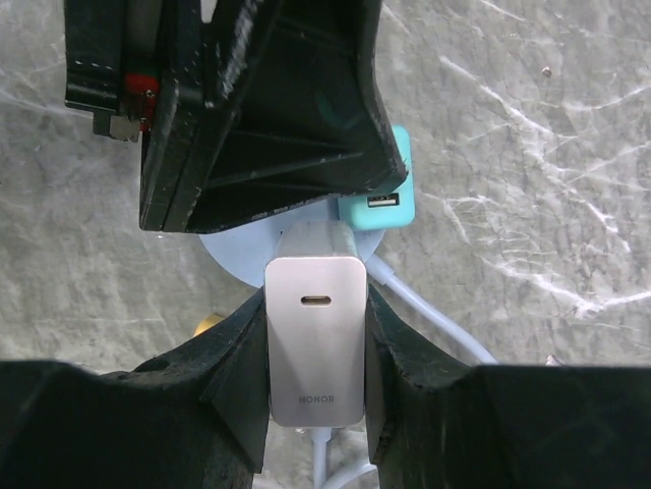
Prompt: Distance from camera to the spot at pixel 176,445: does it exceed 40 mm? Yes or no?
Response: yes

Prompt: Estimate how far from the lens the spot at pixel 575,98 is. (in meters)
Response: 0.243 m

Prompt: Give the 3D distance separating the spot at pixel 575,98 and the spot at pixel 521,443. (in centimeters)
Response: 27.2 cm

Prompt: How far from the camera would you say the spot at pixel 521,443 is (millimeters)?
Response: 30 mm

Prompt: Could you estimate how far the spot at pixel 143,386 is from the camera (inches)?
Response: 1.9 in

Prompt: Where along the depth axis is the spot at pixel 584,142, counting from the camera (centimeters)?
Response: 24.4 cm

